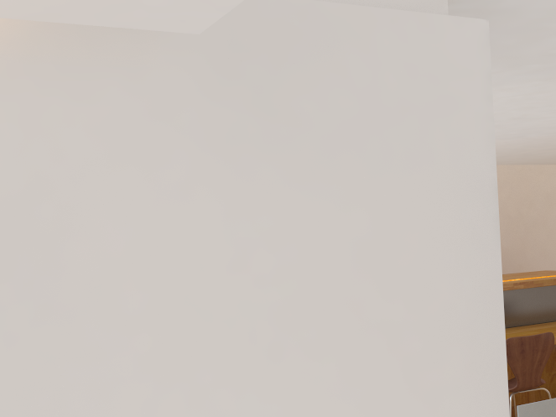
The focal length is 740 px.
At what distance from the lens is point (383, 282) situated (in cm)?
64

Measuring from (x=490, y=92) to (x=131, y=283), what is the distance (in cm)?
38

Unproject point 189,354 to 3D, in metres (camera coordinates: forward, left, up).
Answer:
(0.56, 0.07, -0.11)

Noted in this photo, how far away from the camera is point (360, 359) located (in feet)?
2.04

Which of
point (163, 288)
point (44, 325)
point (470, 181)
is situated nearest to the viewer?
point (44, 325)

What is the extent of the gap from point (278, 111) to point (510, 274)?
5810mm

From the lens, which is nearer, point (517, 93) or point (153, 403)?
point (153, 403)

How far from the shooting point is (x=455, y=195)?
2.22 feet

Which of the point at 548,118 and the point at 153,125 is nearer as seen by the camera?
the point at 153,125

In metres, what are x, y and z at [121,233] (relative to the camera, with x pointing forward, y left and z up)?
(0.54, 0.11, -0.02)

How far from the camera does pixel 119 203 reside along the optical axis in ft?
1.77

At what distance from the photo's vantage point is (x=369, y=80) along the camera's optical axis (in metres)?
0.64

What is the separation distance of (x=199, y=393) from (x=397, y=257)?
8.2 inches

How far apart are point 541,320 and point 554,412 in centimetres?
273

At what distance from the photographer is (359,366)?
62 cm

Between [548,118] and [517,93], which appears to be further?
[548,118]

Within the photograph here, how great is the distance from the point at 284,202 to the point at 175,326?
0.43 feet

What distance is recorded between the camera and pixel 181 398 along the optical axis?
1.81ft

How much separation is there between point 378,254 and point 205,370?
180mm

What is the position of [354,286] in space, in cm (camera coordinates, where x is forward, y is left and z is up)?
(62, -6, -7)

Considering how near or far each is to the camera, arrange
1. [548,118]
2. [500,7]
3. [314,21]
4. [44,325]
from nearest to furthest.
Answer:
[44,325], [314,21], [500,7], [548,118]

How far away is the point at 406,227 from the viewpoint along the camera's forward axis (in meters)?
0.65

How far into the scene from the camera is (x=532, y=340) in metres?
4.18
